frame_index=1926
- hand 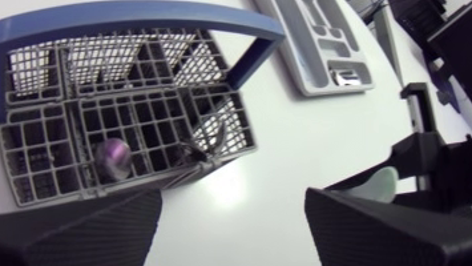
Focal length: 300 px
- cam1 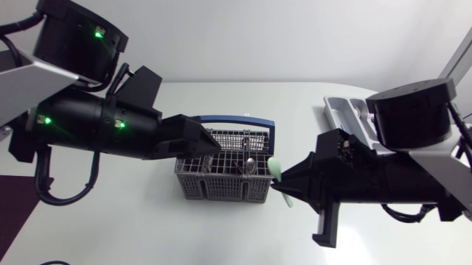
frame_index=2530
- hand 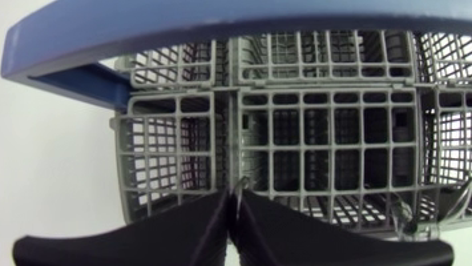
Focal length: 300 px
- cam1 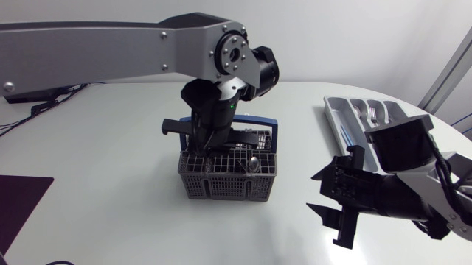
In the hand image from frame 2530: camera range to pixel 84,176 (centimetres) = 30
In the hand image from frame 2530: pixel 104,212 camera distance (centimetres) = 29
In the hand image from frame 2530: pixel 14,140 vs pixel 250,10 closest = pixel 250,10
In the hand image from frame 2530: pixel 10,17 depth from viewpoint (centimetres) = 34
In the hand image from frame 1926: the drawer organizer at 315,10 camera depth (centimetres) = 70
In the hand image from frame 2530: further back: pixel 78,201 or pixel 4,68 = pixel 78,201
